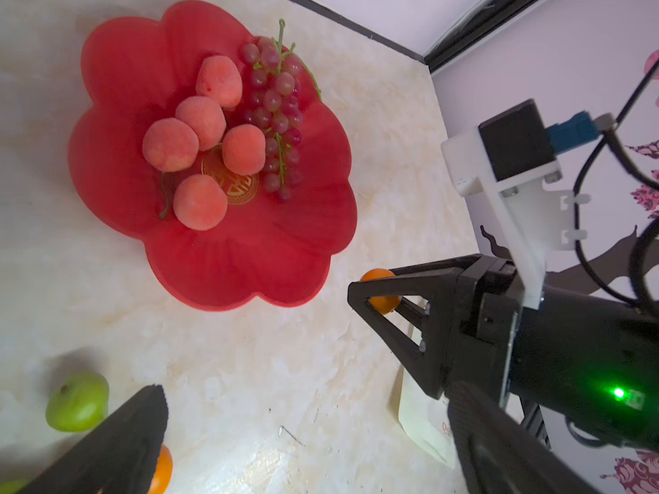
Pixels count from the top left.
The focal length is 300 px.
| closer_to_gripper the orange at (385, 303) or the gold emblem at (239, 186) | The orange |
| left/right shift for the red flower-shaped fruit bowl at (263, 255) | Left by 3.7 centimetres |
| forward gap from the gripper tips along the tool axis to the red flower-shaped fruit bowl at (263, 255) | 18.6 centimetres |
